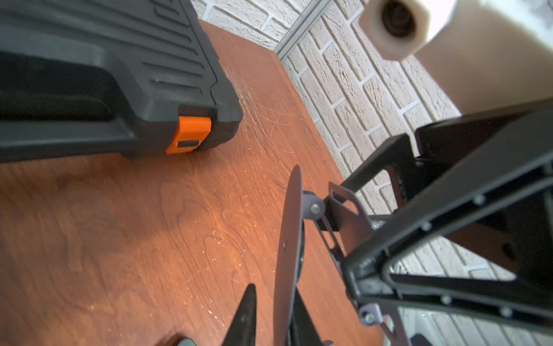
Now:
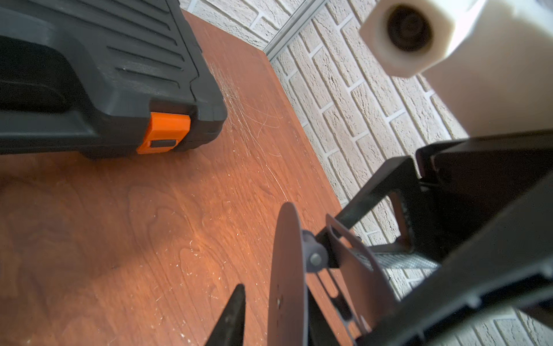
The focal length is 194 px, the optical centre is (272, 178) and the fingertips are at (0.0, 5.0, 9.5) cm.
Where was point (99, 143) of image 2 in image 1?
[137, 145]
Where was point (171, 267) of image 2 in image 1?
[198, 253]
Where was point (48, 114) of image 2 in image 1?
[98, 122]
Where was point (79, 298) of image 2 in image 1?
[126, 275]
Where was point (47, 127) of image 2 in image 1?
[100, 133]
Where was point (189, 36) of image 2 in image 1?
[207, 45]
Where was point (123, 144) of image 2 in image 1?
[156, 145]
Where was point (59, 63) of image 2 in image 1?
[106, 79]
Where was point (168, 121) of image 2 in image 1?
[192, 123]
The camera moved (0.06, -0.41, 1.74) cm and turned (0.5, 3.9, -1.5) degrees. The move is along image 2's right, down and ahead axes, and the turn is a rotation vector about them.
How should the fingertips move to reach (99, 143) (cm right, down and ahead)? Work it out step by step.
In image 1: (137, 145)
Lens distortion: small
With the camera's turn undone = (137, 145) rotated by (-0.5, -3.9, 1.5) degrees = (118, 141)
Disparity in x = 118 - 99 = 19 px
Pixels from centre = 118 - 272 = -154 px
Depth = (focal length * move right - pixels from centre * move ahead) / disparity = (194 * 0.06 - (-154) * 1.74) / 19 = (11.64 - (-267.96)) / 19 = 279.6 / 19 = 14.7 cm
Right of the camera ~ -13.1 cm
Down from the camera ~ -2.5 cm
From the fingertips = (right, down, depth) - fingertips = (-13.1, -2.5, 14.7) - (0.0, 5.0, 9.5) = (-13.1, -7.5, 5.2) cm
Between the fingers? no
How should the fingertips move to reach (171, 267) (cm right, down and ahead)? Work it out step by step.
In image 1: (198, 253)
Lens distortion: small
With the camera's turn undone = (198, 253) rotated by (-0.5, -3.9, 1.5) degrees = (180, 255)
Disparity in y = 255 - 267 = -12 px
Pixels from centre = 255 - 178 = 77 px
Depth = (focal length * move down - pixels from centre * move ahead) / disparity = (194 * (-0.41) - 77 * 1.74) / (-12) = (-79.54 - 133.98) / (-12) = -213.52 / (-12) = 17.8 cm
Right of the camera ~ -9.3 cm
Down from the camera ~ 7.6 cm
From the fingertips = (right, down, depth) - fingertips = (-9.3, 7.6, 17.8) - (0.0, 5.0, 9.5) = (-9.3, 2.6, 8.3) cm
Between the fingers? no
